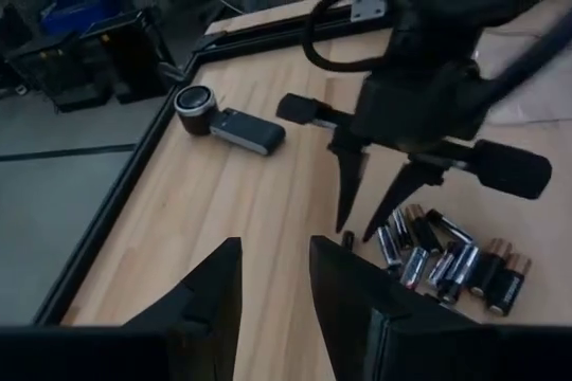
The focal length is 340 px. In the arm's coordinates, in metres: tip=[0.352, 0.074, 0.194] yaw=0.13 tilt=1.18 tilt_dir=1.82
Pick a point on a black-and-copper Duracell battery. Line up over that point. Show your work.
Black-and-copper Duracell battery: pixel (507, 282)
Going straight down, the gripper lands: below the picture
Error right in the picture ≈ 0.138 m
Error up in the picture ≈ 0.067 m
Picture right, in the arm's axes = (cos(yaw), sin(yaw)) = (cos(0.13), sin(0.13)) = (0.992, 0.130)
Picture up, in the arm's axes = (-sin(yaw), cos(yaw)) = (-0.130, 0.992)
Move = error right × picture right + error up × picture up = 0.138 × (0.992, 0.130) + 0.067 × (-0.130, 0.992) = (0.128, 0.084) m
Goal = tip + move = (0.352, 0.074) + (0.128, 0.084) = (0.480, 0.158) m
Length of the move = √(0.128² + 0.084²) = 0.153 m
Lined up before the move (within 0.02 m)? 0.153 ≥ 0.02, so no
